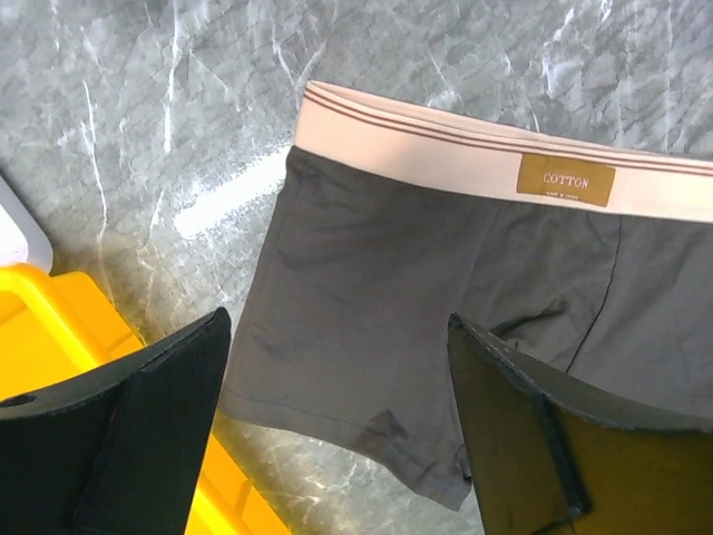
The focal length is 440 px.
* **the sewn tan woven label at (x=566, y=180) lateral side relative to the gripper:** Right.
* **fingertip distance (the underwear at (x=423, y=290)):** 0.134 meters.
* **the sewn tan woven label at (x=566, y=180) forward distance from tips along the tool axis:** 0.127 meters.
